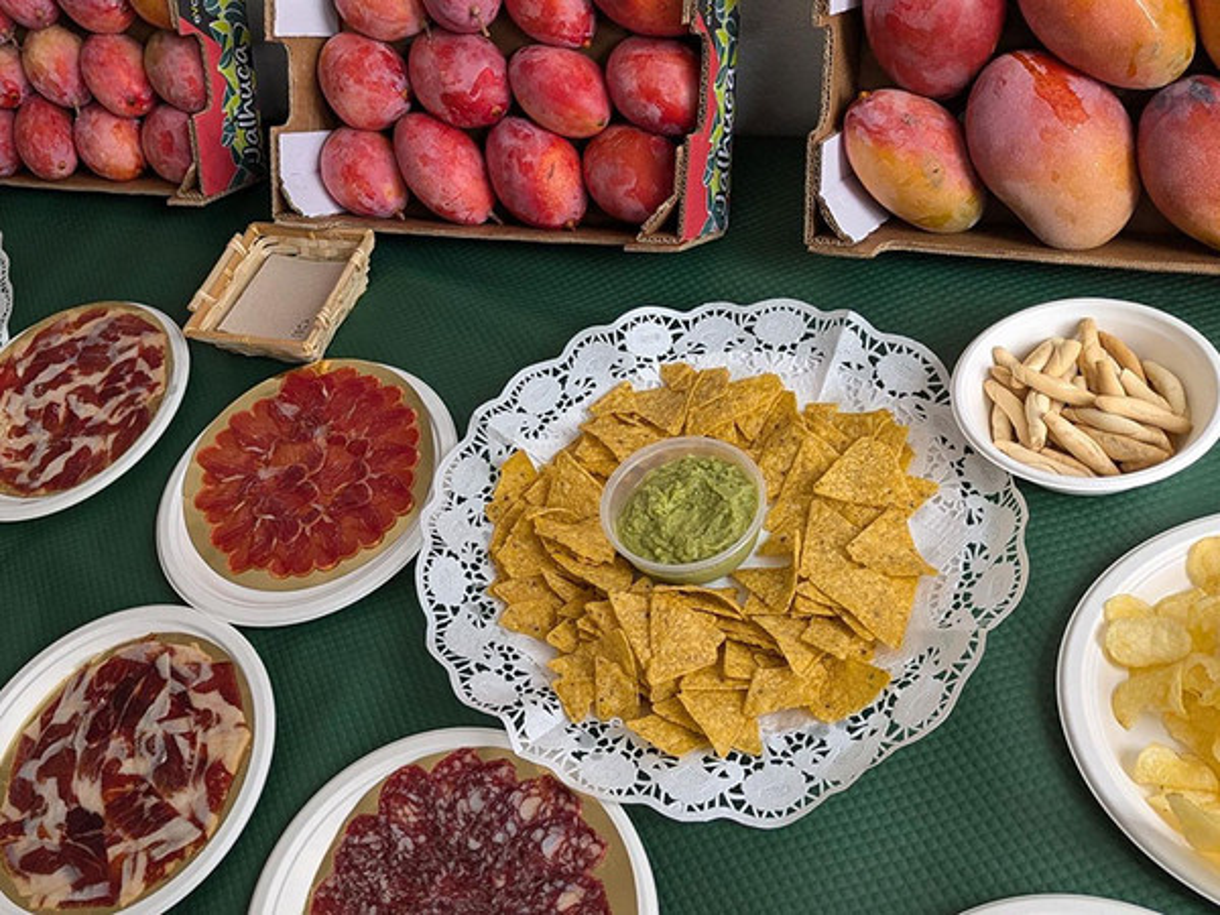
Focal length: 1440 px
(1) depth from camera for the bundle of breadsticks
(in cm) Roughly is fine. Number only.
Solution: 82
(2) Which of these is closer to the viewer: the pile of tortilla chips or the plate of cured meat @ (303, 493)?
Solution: pile of tortilla chips
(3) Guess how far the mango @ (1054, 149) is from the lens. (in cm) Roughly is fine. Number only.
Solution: 85
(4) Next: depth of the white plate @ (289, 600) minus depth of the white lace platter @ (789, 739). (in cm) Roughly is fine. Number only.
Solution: 13
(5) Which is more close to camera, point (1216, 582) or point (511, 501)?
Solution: point (1216, 582)
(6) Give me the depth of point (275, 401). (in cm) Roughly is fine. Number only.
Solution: 102
